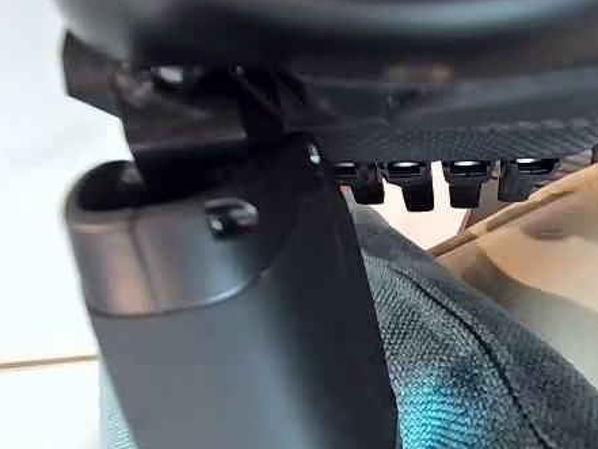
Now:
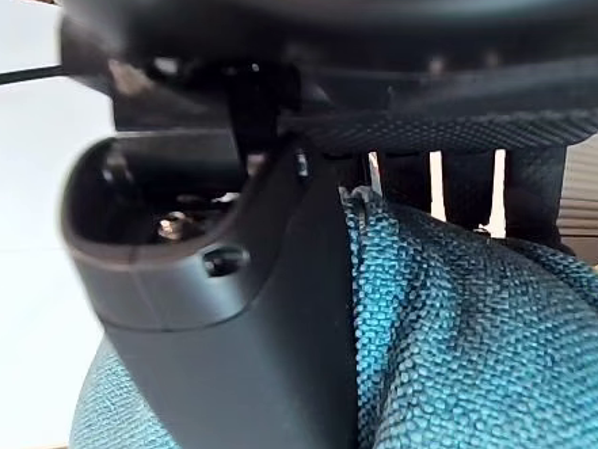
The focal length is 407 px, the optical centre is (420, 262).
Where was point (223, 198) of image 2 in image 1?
moved
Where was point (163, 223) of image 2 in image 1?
moved
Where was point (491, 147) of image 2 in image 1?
on the gripper
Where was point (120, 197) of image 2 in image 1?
on the gripper
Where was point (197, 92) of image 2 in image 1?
on the gripper
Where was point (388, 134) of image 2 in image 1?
on the gripper
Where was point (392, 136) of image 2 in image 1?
on the gripper
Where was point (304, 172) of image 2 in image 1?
on the gripper
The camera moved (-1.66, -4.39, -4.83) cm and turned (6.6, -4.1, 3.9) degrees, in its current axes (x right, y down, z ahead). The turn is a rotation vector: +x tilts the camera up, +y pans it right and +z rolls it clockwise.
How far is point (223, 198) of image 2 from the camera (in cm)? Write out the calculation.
Same point in image 1: it moved, so can't triangulate
Estimated depth: about 5.3 cm
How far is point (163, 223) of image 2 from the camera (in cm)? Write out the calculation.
Same point in image 1: it moved, so can't triangulate
Estimated depth: about 5.1 cm
